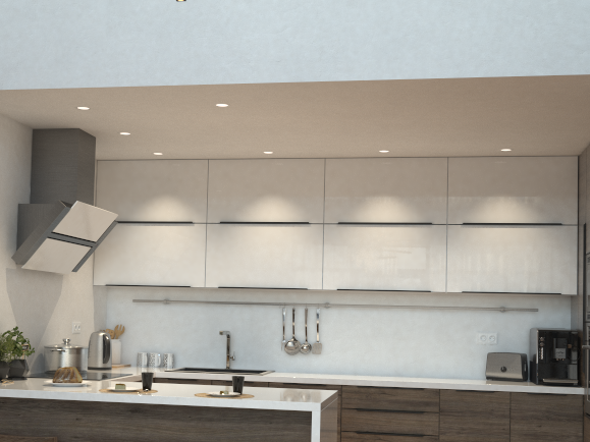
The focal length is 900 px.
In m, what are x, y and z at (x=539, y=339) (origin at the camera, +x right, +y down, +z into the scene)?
(1.61, 0.79, 6.02)

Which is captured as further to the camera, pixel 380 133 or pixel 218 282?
pixel 218 282

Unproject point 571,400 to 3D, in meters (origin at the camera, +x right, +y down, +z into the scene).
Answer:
(1.77, 1.15, 5.83)

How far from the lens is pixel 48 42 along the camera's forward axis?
468 cm

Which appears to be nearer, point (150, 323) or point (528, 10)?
point (528, 10)

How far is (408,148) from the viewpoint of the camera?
20.0ft

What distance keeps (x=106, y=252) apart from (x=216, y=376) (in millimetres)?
1311

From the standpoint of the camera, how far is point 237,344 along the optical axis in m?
6.78

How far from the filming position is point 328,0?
4.47m

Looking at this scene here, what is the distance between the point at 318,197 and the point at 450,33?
2.31 metres

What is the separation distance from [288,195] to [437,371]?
1668 millimetres

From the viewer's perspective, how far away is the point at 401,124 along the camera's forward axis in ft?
17.6

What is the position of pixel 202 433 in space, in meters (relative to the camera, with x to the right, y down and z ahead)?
(-0.47, 1.09, 4.56)

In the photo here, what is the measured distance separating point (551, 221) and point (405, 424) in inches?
66.9

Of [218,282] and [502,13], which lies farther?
[218,282]

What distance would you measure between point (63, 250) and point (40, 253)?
0.91 feet

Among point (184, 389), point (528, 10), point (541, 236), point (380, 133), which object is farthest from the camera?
point (541, 236)

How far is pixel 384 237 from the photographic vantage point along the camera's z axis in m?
6.39

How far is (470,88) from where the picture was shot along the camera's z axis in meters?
4.52

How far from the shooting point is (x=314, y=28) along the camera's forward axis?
14.7 feet

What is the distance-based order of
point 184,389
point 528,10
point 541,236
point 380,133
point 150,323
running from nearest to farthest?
1. point 528,10
2. point 184,389
3. point 380,133
4. point 541,236
5. point 150,323

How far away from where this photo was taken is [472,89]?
4540 millimetres

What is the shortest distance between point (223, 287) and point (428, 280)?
1.46 metres
